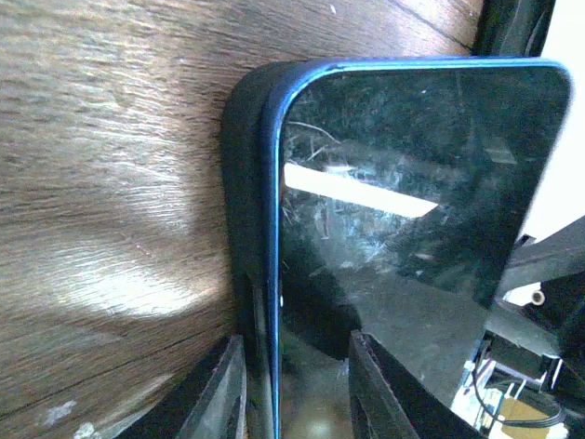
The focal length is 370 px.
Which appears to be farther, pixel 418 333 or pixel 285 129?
pixel 418 333

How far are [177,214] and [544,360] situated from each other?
0.444 m

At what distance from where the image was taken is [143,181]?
64 mm

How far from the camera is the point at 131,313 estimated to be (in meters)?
0.070

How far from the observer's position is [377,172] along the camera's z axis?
74 millimetres

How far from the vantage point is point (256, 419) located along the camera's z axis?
101 mm

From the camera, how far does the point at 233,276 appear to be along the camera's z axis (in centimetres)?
8.8

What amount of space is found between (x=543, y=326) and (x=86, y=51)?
169 millimetres

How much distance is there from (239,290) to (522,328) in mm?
113

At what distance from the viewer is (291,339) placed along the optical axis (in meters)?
0.083

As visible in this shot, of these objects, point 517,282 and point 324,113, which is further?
point 517,282

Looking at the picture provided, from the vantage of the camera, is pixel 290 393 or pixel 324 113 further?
pixel 290 393

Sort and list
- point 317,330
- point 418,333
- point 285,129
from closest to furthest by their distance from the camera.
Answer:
point 285,129, point 317,330, point 418,333

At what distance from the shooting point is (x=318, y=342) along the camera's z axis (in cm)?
8.8

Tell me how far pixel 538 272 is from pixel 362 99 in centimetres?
9.8

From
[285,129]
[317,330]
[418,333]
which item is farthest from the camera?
[418,333]

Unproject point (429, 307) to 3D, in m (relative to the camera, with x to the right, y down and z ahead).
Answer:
(0.039, 0.025, 0.103)

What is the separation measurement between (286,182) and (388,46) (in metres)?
0.072

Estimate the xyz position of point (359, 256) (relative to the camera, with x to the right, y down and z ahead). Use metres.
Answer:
(0.015, 0.008, 0.082)

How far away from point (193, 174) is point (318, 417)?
0.075 metres

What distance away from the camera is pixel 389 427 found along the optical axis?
0.060m

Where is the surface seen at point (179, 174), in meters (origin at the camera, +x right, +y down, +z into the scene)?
(-0.021, -0.009, 0.070)

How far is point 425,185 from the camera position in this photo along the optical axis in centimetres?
8.2
